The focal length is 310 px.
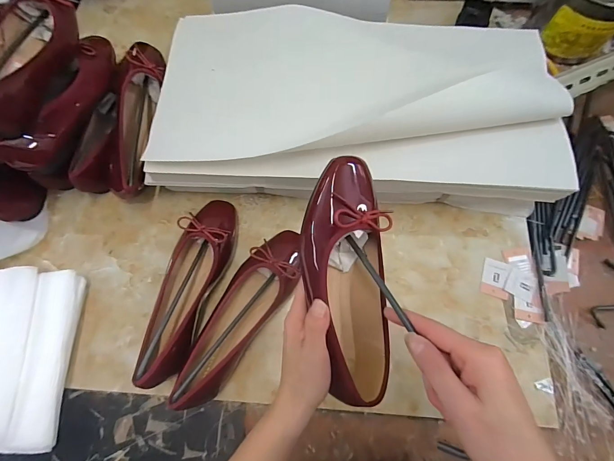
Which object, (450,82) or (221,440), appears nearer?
(221,440)

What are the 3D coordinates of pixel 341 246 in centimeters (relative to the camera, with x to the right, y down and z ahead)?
(3.5, 1.7, 32.0)

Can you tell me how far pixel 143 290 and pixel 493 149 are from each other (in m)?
0.539

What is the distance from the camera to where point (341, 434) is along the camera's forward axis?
0.384 meters

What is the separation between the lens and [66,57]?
0.413 metres

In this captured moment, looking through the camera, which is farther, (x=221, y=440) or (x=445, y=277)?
(x=445, y=277)

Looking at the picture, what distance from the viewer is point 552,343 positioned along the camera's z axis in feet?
1.358

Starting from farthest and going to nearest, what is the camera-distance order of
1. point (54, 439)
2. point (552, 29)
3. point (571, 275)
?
point (552, 29)
point (571, 275)
point (54, 439)

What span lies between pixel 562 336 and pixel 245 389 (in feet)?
1.391

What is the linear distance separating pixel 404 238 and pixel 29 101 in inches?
19.85

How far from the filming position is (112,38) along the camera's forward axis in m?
0.575

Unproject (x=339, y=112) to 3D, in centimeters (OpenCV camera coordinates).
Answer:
(5.4, -19.5, 51.9)

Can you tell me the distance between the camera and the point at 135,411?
0.397 metres

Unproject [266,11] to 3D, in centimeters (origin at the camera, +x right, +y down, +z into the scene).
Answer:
(-5.8, -31.6, 45.3)

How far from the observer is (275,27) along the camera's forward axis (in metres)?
0.468

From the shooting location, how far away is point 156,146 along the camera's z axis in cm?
41.1

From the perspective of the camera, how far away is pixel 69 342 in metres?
0.397

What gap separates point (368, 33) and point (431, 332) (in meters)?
0.446

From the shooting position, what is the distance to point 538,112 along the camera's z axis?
1.383ft

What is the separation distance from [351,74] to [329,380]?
445mm

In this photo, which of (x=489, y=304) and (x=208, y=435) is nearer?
(x=208, y=435)

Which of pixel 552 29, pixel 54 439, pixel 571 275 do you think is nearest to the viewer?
pixel 54 439

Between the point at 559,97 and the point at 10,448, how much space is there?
776mm
